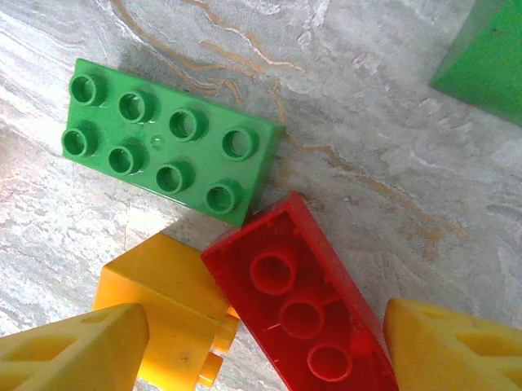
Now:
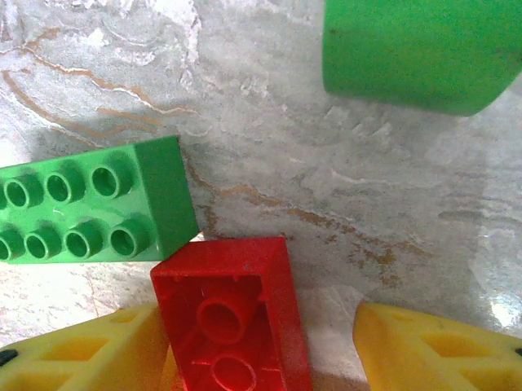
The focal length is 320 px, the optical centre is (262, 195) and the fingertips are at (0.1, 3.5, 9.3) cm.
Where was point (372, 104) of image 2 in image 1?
[462, 104]
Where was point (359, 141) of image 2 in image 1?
[441, 131]
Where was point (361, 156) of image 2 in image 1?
[439, 145]
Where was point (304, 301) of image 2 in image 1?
[349, 261]
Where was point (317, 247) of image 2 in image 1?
[376, 214]
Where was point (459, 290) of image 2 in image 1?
[484, 271]
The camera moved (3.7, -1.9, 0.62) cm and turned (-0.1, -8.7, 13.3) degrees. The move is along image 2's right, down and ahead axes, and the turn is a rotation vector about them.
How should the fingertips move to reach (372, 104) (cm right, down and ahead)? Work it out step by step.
In image 1: (462, 104)
Lens distortion: small
Corrected for the turn = (462, 104) rotated by (0.1, 8.7, -13.3) degrees = (506, 39)
Parallax in x = 506 - 372 = 134 px
Pixels from centre = 506 - 262 = 244 px
Depth = (focal length * move right - pixels from centre * move ahead) / parallax = (320 * 3.7 - 244 * 0.62) / 134 = (1184 - 151.28) / 134 = 1032.72 / 134 = 7.7 cm
Right of the camera = (x - centre x) * depth / focal length = (372 - 262) * 7.7 / 320 = 2.6 cm
Down from the camera = (y - centre y) * depth / focal length = (104 - 195) * 7.7 / 320 = -2.2 cm
From the fingertips = (right, down, depth) - fingertips = (2.6, -2.2, 7.7) - (0.1, 3.5, 9.3) = (2.5, -5.7, -1.6) cm
Would the fingertips close on that exact spot? no
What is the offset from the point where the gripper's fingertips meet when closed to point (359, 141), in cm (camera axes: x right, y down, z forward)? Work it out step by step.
In image 1: (441, 131)
Lens distortion: small
Corrected for the turn = (441, 131) rotated by (0.1, 8.7, -13.3) degrees = (488, 74)
Parallax in x = 488 - 359 = 129 px
Pixels from centre = 488 - 262 = 226 px
Depth = (focal length * move right - pixels from centre * move ahead) / parallax = (320 * 3.7 - 226 * 0.62) / 129 = (1184 - 140.12) / 129 = 1043.88 / 129 = 8.1 cm
Right of the camera = (x - centre x) * depth / focal length = (359 - 262) * 8.1 / 320 = 2.5 cm
Down from the camera = (y - centre y) * depth / focal length = (141 - 195) * 8.1 / 320 = -1.4 cm
From the fingertips = (right, down, depth) - fingertips = (2.5, -1.4, 8.1) - (0.1, 3.5, 9.3) = (2.4, -4.9, -1.2) cm
Would the fingertips close on that exact spot? no
